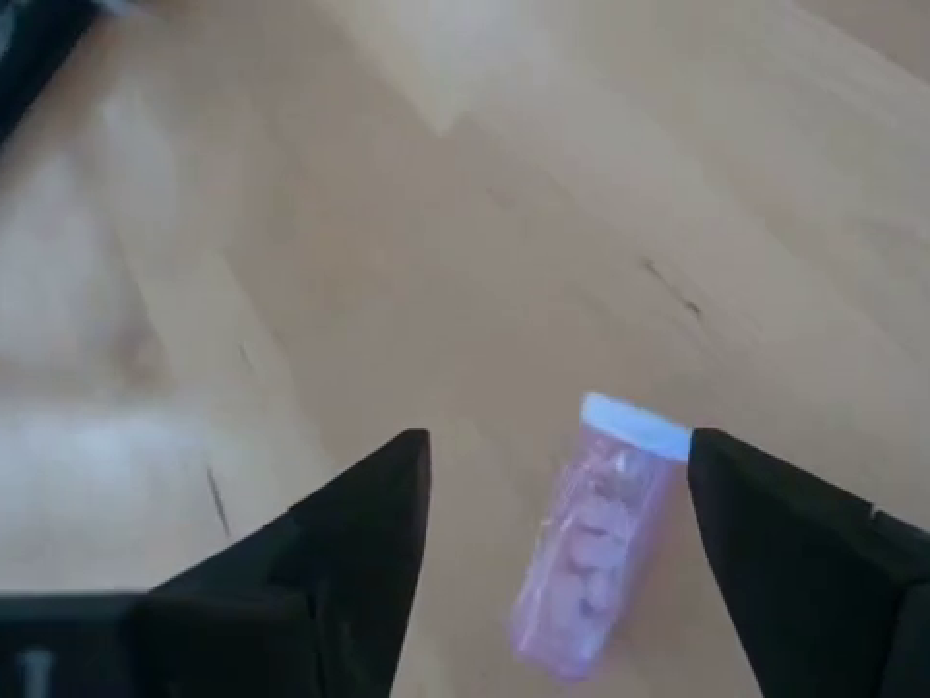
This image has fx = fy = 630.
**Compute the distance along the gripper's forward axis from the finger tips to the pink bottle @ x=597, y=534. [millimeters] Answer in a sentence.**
The along-axis distance from the fingertips to the pink bottle @ x=597, y=534 works out to 36 millimeters.

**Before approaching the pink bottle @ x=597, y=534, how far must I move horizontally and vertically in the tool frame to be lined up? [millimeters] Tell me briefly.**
Shift 10 millimeters to the right and 44 millimeters down.

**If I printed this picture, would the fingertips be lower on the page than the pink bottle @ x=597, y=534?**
No.

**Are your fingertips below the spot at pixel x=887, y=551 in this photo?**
No.

